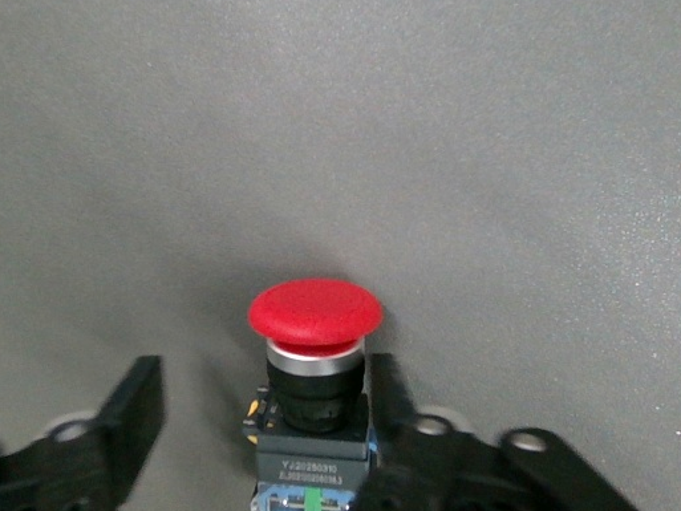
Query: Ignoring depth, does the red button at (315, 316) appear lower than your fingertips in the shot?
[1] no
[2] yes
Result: [1]
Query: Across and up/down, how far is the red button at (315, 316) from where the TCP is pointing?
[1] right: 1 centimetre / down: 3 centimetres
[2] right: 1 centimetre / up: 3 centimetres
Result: [2]
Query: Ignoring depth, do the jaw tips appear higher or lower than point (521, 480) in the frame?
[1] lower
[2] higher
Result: [2]
